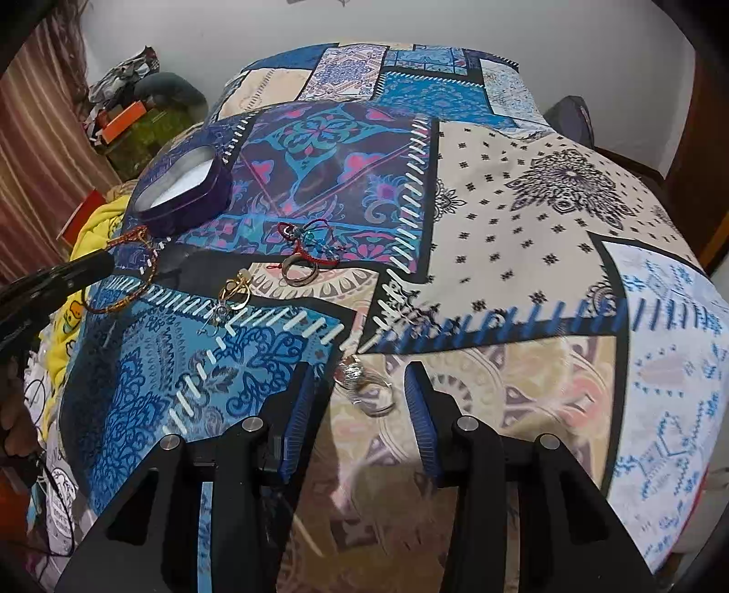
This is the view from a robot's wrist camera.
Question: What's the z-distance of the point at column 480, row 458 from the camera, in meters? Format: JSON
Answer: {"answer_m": 0.061}

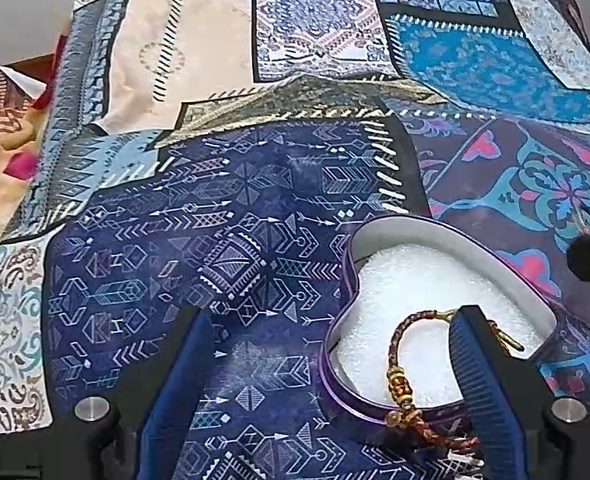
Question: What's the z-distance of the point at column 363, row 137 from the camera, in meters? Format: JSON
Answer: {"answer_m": 0.280}

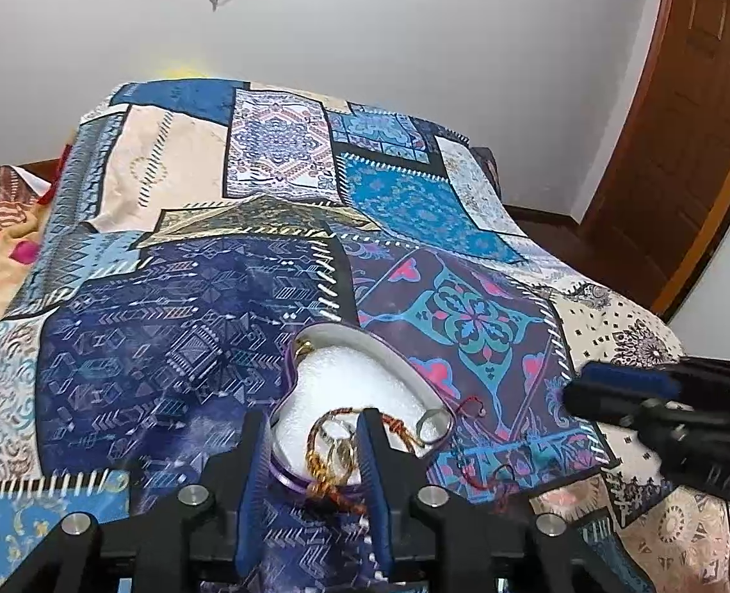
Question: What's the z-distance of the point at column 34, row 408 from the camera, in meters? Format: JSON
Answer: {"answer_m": 0.164}

